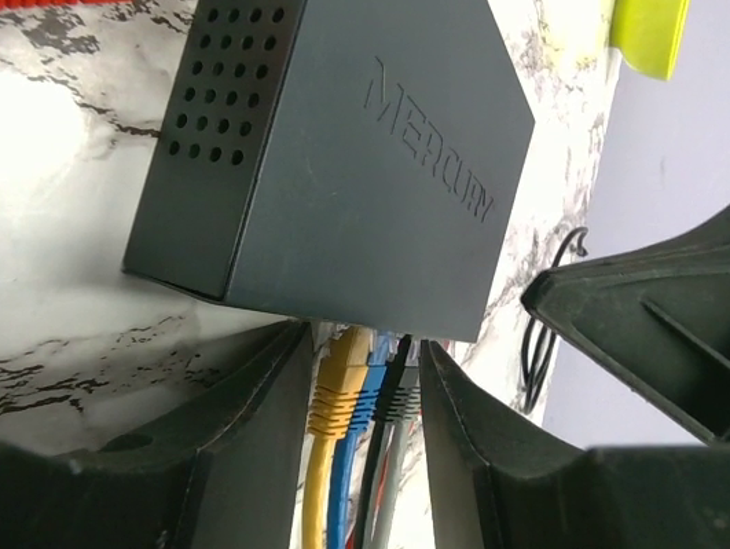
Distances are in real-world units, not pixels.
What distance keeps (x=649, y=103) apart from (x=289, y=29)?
2.261 ft

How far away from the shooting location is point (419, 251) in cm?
15.1

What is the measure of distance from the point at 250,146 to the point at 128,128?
0.076ft

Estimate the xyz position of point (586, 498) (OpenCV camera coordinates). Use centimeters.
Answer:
(1.4, 1.4, 3.2)

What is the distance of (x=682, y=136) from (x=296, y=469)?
68.2 cm

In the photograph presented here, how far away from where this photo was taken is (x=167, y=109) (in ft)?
0.326

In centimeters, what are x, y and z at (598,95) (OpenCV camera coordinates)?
(23.3, -17.8, 52.7)

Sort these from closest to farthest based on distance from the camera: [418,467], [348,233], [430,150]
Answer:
[348,233] < [430,150] < [418,467]

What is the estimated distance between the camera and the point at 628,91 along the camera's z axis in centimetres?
65.9

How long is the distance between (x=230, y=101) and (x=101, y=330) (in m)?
0.047

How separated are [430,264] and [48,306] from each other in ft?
0.332

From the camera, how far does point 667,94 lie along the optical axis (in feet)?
2.097

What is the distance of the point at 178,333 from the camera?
114 millimetres

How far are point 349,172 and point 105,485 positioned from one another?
0.260ft

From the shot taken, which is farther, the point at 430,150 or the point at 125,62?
the point at 430,150

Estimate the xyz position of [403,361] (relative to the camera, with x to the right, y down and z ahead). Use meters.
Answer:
(0.013, 0.028, 0.173)

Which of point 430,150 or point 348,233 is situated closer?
point 348,233

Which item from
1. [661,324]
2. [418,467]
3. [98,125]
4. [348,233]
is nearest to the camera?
[98,125]

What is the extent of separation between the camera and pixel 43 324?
88 mm

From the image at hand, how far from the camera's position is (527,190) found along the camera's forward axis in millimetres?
353

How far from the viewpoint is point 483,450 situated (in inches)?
2.82

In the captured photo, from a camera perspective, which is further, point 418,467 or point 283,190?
point 418,467

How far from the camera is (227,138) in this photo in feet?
0.299
